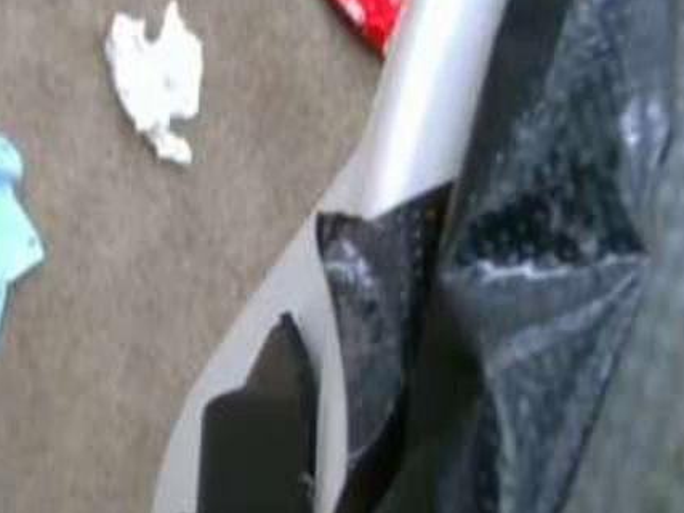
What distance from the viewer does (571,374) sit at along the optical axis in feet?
0.287

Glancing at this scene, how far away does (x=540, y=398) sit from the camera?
0.086m

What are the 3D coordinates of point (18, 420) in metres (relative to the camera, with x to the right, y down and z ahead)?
(-0.194, 0.073, 0.448)

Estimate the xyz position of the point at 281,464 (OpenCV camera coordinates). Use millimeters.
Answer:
(-9, 22, 109)

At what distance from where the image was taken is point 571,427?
8.8 centimetres

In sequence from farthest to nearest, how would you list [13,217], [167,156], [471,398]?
[167,156] > [13,217] > [471,398]

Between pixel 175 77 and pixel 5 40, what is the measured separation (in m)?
0.125

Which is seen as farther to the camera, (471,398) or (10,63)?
(10,63)

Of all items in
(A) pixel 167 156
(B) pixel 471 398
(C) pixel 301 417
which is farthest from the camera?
(A) pixel 167 156

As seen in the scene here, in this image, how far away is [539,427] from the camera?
0.284 feet

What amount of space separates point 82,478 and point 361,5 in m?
0.451

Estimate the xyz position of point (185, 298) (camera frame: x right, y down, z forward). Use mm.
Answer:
(-114, 23, 560)

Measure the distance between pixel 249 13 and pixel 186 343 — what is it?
25.6 cm

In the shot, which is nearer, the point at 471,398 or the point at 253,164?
the point at 471,398

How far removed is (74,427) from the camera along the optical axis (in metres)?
0.472

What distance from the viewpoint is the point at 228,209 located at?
0.616 metres

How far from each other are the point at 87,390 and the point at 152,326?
0.065 meters

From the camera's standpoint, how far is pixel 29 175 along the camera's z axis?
506 millimetres

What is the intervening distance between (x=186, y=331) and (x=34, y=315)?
0.112m

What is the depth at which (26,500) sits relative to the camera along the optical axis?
43.6 centimetres

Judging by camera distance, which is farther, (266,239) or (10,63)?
(266,239)

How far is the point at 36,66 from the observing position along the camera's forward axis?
1.763ft
